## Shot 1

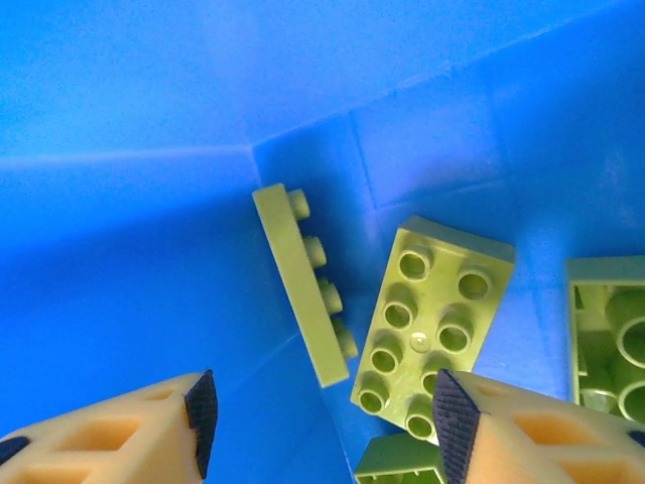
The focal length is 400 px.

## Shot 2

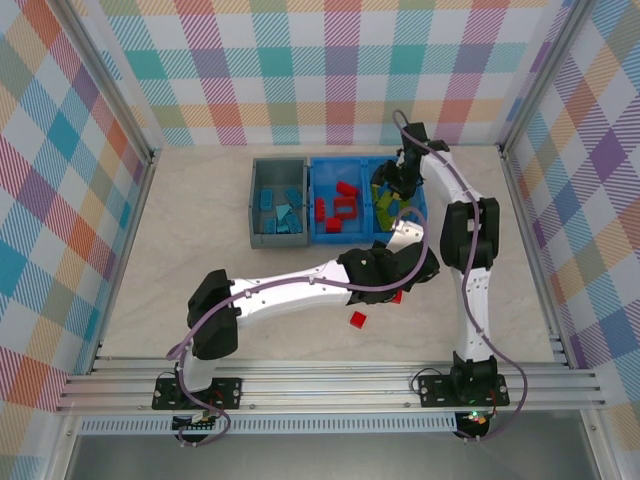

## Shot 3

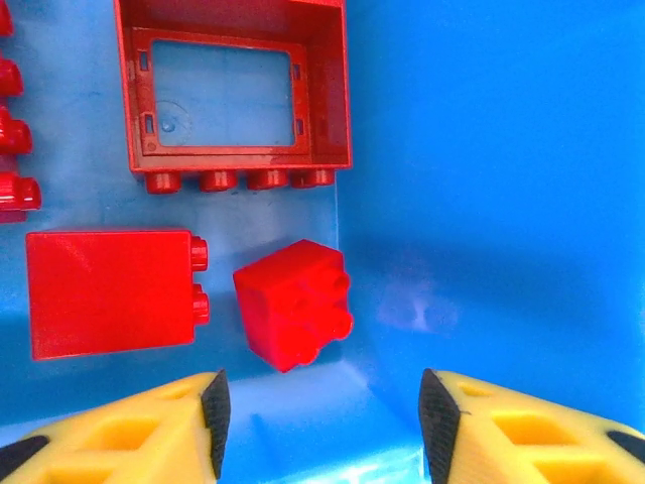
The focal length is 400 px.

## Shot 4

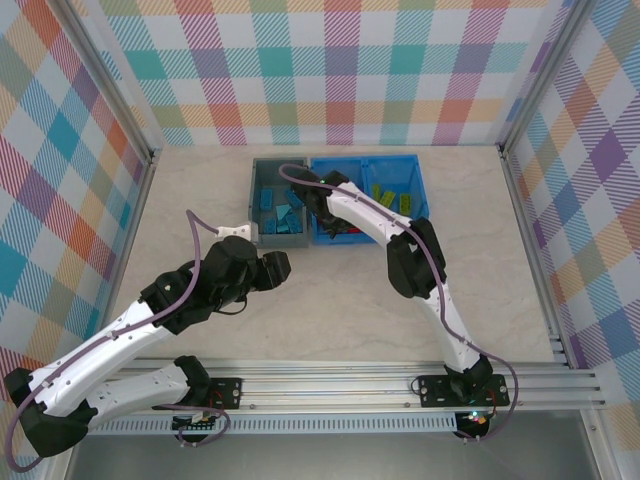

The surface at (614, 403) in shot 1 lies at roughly 10.0 centimetres from the camera.
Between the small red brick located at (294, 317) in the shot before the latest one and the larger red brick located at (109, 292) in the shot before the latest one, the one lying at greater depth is the small red brick.
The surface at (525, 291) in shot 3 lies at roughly 8.9 centimetres from the camera.
